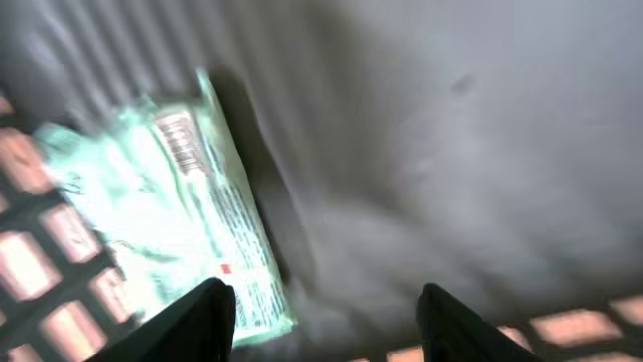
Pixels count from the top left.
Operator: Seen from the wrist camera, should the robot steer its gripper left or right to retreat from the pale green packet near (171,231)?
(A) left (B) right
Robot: (B) right
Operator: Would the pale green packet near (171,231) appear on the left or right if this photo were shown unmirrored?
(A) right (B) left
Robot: (B) left
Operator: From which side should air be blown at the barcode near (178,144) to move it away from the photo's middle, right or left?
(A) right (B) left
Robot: (A) right
